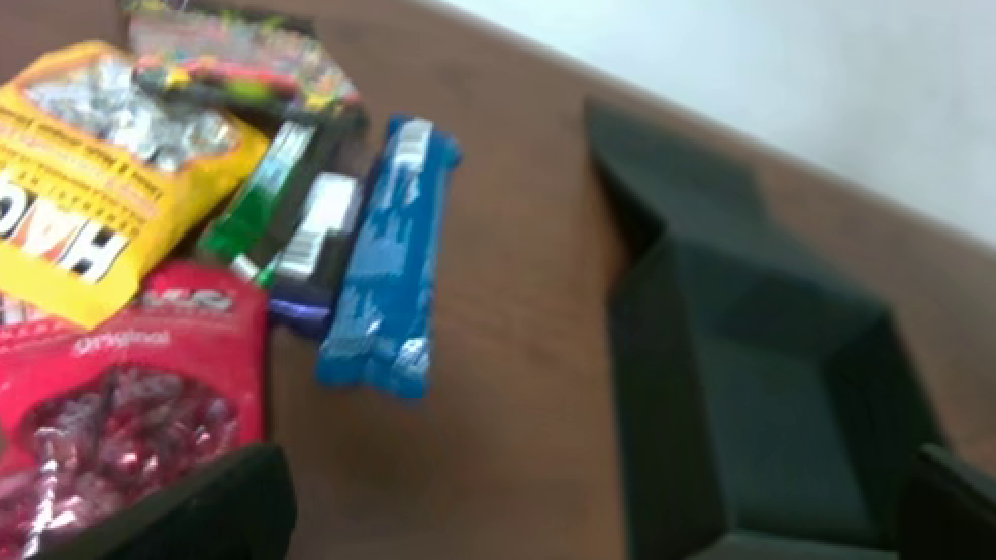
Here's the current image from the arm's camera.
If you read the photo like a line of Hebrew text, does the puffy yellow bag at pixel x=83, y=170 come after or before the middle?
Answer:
After.
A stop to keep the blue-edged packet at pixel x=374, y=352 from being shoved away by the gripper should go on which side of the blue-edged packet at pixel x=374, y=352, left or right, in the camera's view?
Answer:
Left.
